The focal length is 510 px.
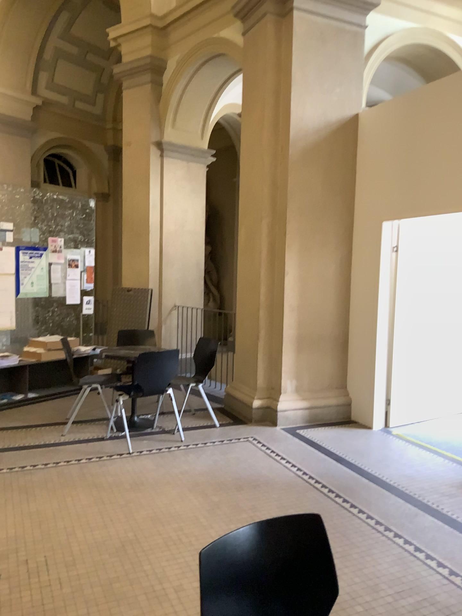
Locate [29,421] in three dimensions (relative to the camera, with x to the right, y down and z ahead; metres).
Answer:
(-1.87, 1.06, 4.72)

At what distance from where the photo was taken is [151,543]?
275 centimetres

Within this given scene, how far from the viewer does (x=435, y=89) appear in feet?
13.9

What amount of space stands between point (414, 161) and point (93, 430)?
3.68 m

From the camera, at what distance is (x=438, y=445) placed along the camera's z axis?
4.28 meters

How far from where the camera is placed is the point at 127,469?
3.75 meters

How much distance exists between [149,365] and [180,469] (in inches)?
34.9

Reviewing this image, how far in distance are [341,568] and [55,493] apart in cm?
186

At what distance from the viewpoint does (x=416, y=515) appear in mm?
3160

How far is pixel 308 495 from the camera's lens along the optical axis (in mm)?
3412

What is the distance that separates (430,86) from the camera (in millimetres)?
4285

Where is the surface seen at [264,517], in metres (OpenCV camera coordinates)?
(0.20, 1.29, 3.13)

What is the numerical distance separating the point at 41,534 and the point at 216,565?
1950 mm

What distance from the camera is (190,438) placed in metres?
4.50

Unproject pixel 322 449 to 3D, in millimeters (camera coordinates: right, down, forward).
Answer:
(758, 1205, 4285)

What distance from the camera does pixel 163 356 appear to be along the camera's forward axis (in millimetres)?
4215
